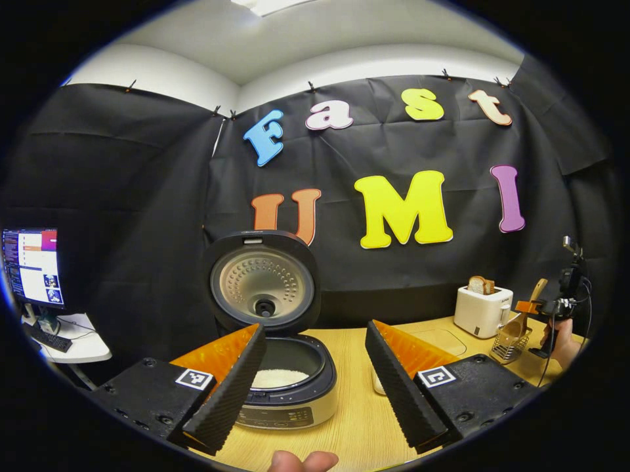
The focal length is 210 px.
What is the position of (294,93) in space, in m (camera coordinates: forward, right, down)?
(0.936, -0.121, -0.941)

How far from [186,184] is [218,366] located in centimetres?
104.0

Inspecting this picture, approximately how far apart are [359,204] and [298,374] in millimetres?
641

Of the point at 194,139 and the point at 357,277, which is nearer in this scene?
the point at 357,277

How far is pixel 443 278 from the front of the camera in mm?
615

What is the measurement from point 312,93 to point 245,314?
1182 millimetres

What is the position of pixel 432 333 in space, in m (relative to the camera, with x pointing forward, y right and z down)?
(0.521, 0.376, 0.354)

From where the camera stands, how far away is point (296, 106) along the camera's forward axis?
911mm

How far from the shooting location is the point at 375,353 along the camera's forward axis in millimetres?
113

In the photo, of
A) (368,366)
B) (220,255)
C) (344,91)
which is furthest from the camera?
(344,91)

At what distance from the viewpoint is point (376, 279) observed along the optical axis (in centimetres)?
69.6

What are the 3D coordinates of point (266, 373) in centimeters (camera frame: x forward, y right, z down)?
(34.6, -10.6, 33.6)

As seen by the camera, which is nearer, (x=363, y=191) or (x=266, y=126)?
(x=363, y=191)

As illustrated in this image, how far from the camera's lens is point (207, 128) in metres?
0.954

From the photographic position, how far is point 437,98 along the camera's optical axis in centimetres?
60.2

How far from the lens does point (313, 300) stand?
14.50 inches

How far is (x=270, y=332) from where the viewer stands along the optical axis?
36.4cm

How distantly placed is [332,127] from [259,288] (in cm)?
82.5

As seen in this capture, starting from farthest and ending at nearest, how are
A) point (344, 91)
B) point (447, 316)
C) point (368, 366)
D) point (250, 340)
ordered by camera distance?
point (344, 91) > point (447, 316) > point (368, 366) > point (250, 340)

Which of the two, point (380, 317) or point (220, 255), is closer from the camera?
point (220, 255)

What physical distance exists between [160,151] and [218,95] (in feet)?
4.172

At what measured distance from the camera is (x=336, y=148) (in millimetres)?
795

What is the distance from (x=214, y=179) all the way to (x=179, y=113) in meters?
0.524
